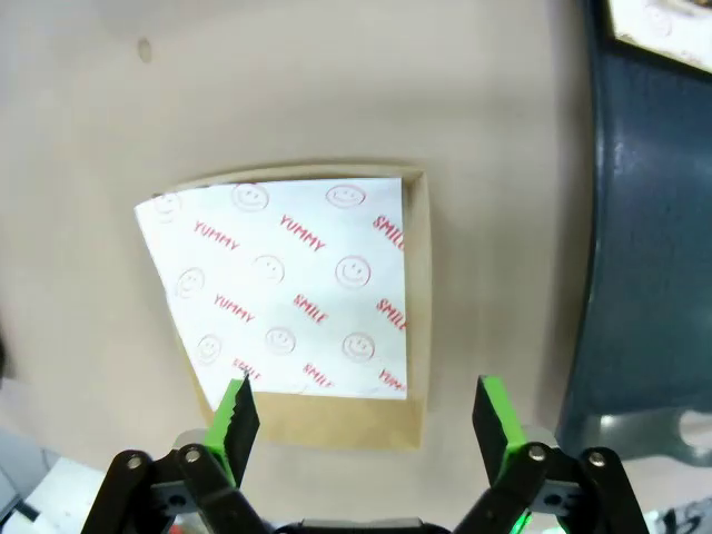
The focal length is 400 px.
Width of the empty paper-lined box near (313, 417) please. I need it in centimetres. 13.5
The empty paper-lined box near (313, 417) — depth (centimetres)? 23.0
